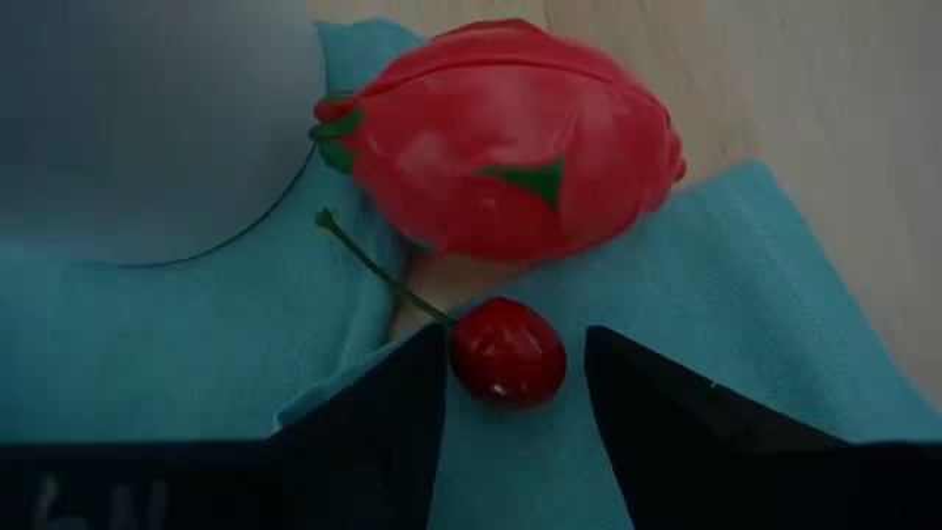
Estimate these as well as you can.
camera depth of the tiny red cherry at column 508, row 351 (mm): 94
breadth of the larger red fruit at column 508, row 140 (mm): 51
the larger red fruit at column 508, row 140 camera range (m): 0.080
